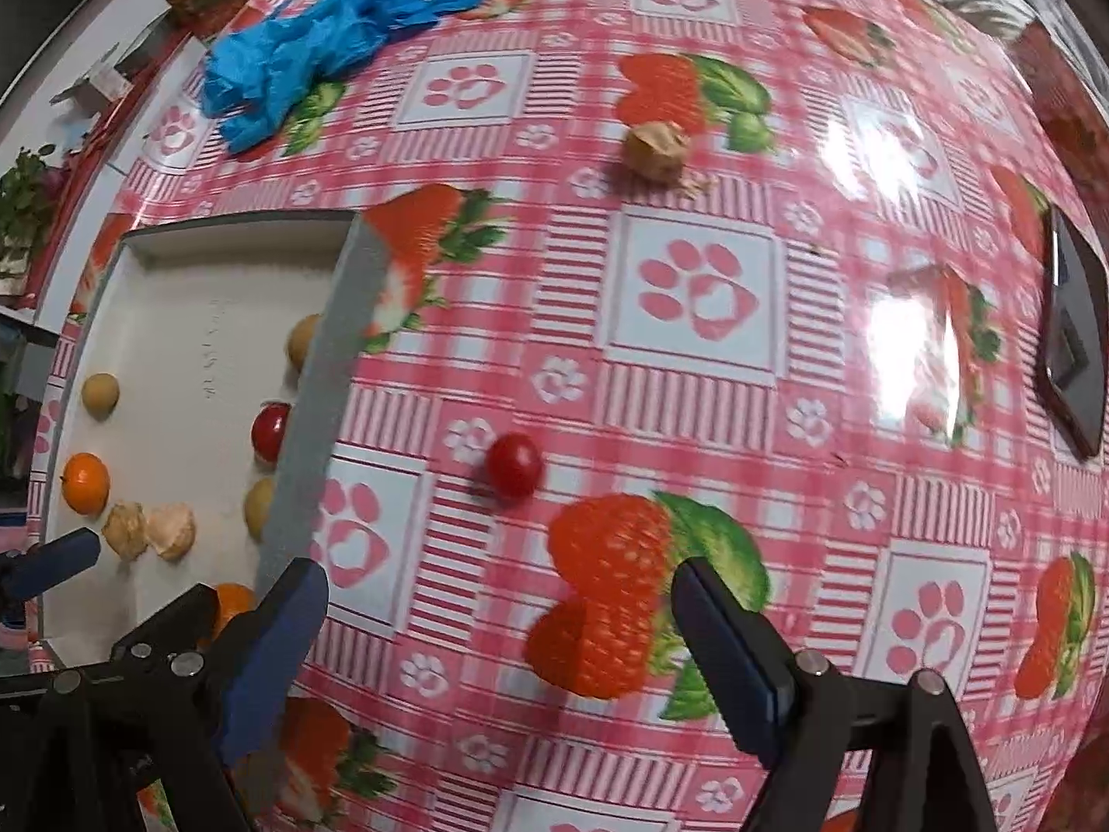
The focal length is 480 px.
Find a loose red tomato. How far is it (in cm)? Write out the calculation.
Pixel: (513, 462)
Endpoints: (495, 439), (532, 494)
Apparent size = √((532 - 495)² + (494 - 439)²) = 66 px
Physical size ≈ 2.3 cm
Distance from the camera = focal length × physical size / apparent size = 480 × 2.3 / 66 = 16.7 cm
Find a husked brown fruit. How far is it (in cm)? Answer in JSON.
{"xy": [657, 151], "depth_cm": 16.3}
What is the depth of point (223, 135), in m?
0.265
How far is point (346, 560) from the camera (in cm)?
19.0
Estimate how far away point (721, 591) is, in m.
0.093
